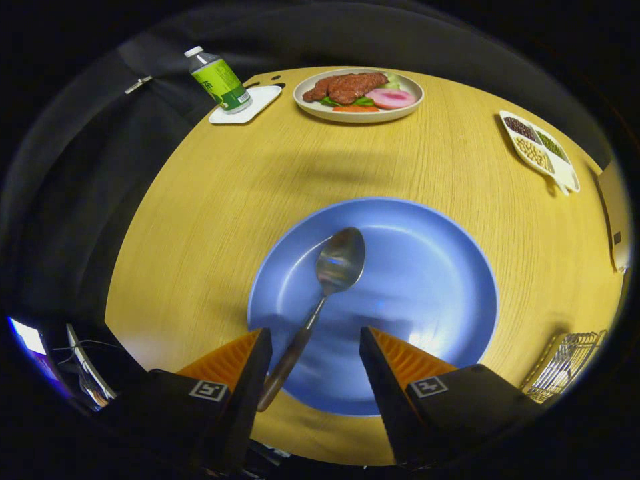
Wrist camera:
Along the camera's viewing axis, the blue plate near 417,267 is 0.17 meters out.
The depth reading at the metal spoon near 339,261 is 0.17 meters.
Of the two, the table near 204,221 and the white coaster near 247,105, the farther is the white coaster.
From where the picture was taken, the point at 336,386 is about 0.14 meters away.
